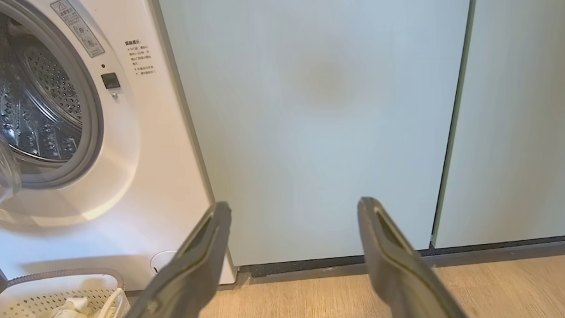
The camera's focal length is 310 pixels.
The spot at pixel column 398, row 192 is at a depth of 0.556m.
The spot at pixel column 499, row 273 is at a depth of 0.648m.
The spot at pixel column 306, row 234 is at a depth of 0.606m.
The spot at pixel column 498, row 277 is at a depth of 0.637m.
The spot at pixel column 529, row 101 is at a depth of 0.467m.
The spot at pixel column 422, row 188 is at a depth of 0.551m.
